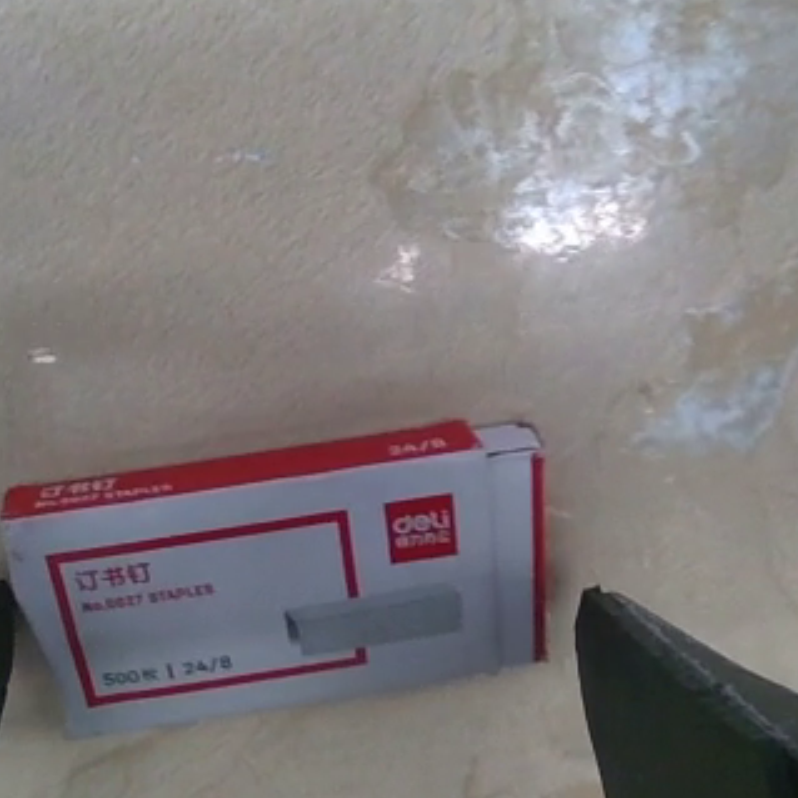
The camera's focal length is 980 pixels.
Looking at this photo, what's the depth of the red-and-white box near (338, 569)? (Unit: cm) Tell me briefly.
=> 14.1 centimeters from the camera.
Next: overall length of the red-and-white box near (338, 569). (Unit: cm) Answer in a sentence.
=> It's 7.5 centimeters long.
